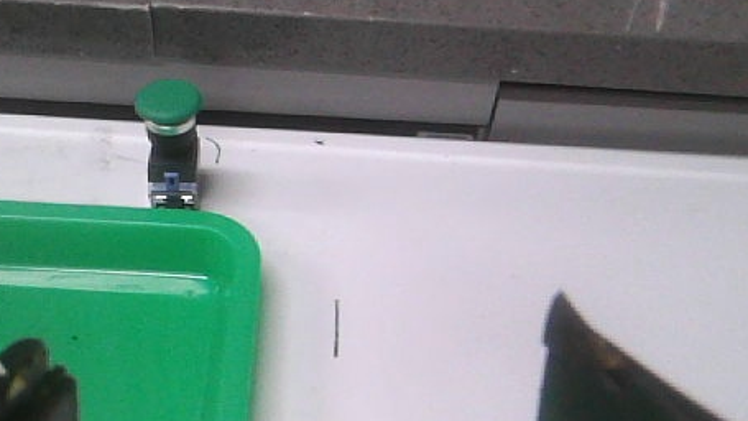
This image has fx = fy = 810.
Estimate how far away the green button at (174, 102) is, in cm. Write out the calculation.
True span ≈ 3.7 cm
Opposite edges: (135, 102), (201, 102)
Span in pixels = 201 - 135 = 66 px
Distance = focal length · true span / span in pixels = 810 · 3.7 / 66 = 45.4 cm
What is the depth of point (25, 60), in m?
0.536
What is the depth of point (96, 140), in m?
0.545
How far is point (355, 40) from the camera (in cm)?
50.1
